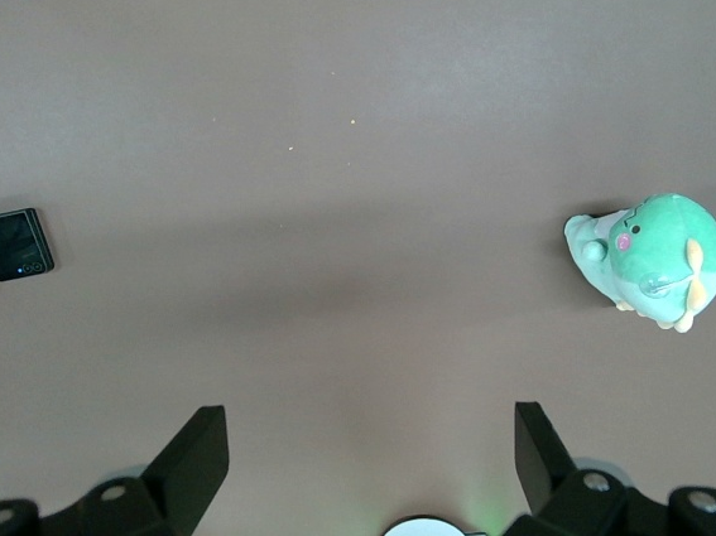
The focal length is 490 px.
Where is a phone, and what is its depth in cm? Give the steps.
Position in the image: (23, 251)
Opposite edges: (13, 212), (26, 277)
Apparent size = √((26 - 13)² + (277 - 212)²) = 66 px
Physical size ≈ 8.2 cm
Distance = focal length · physical size / apparent size = 490 · 8.2 / 66 = 60.9 cm
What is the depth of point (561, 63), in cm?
56.9
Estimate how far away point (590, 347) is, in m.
0.644
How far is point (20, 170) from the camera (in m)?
0.602
